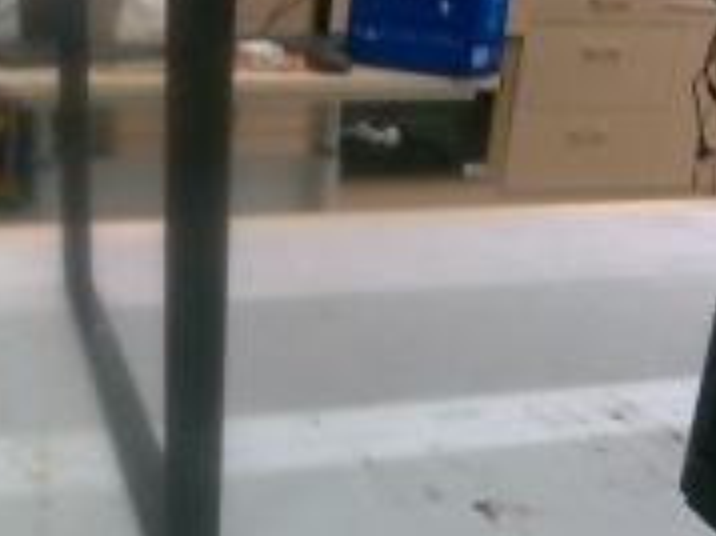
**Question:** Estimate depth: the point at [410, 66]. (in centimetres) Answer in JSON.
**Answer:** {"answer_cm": 143.7}

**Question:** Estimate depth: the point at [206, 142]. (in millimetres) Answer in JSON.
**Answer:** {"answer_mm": 151}

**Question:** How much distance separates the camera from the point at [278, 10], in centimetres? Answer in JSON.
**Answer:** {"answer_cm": 184.0}

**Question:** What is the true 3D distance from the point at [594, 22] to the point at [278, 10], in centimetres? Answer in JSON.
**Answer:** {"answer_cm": 141.5}

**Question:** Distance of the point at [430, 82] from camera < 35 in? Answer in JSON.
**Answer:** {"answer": false}

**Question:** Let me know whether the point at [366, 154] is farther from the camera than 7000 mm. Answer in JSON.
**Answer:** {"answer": false}

